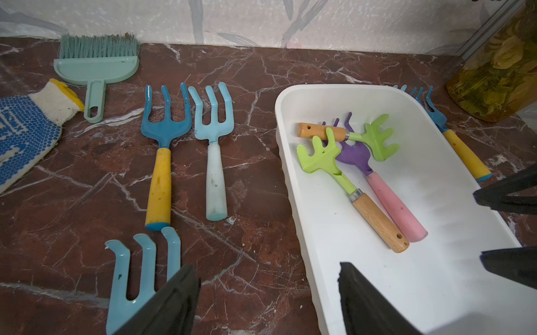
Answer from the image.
Q1. Would the gripper be moving toward the pale blue rake seen at (215, 162) if it shifted to the right? Format: JSON
A1. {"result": false}

Q2. Is the yellow handle seen at (161, 162) beyond a 40 cm straight-line reach from the fingertips of the gripper? Format: JSON
A2. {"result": false}

Q3. quick one: gripper goes right, does it move away from the light blue rake seen at (148, 272)? Format: JSON
A3. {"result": true}

Q4. Image-space vertical direction of the light blue rake seen at (148, 272) relative to the pale blue rake seen at (215, 162): up or down? Format: JSON
A4. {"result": "down"}

